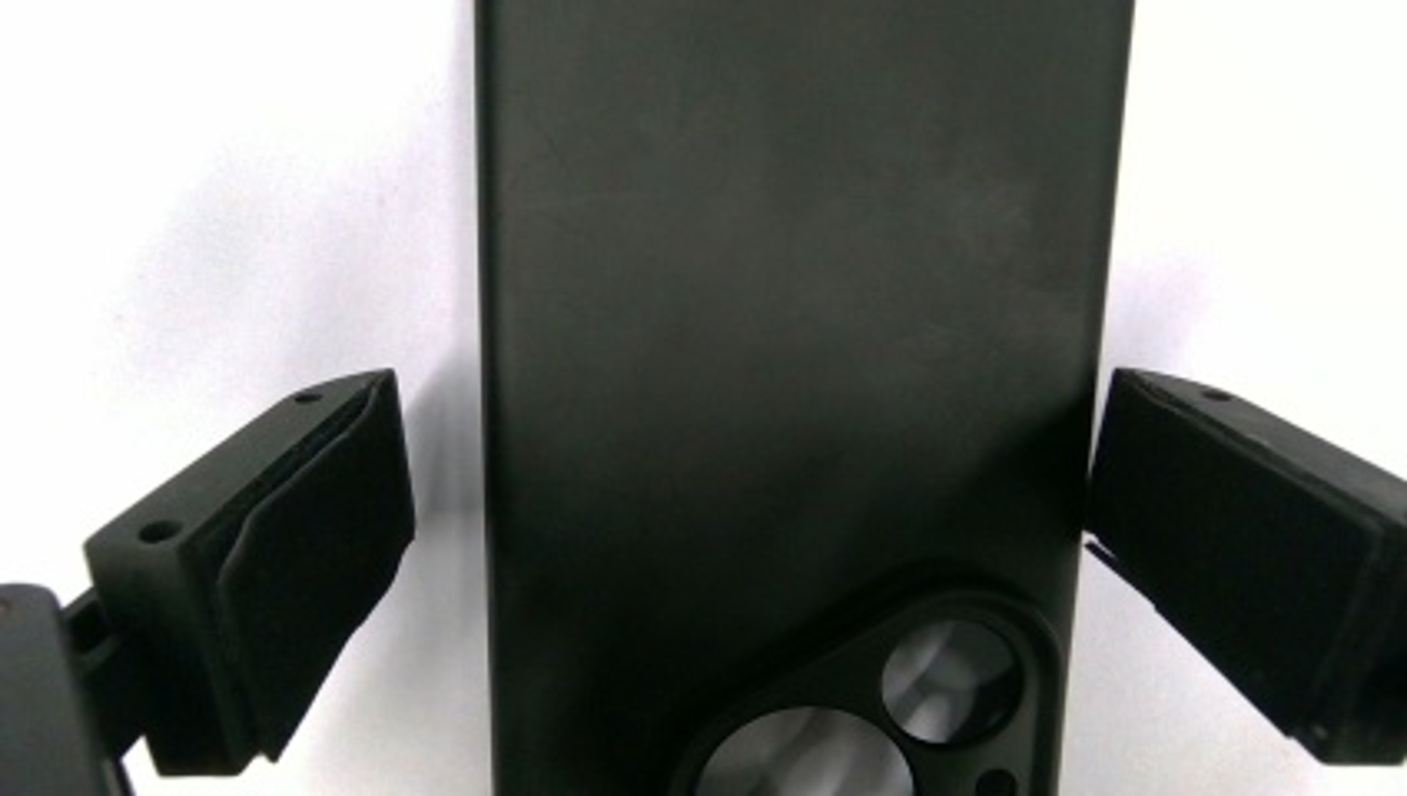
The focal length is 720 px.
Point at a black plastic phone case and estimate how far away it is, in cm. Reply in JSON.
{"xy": [798, 180], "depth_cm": 7.9}
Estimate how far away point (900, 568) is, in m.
0.086
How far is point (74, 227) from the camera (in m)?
0.096
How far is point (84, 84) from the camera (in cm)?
9.3
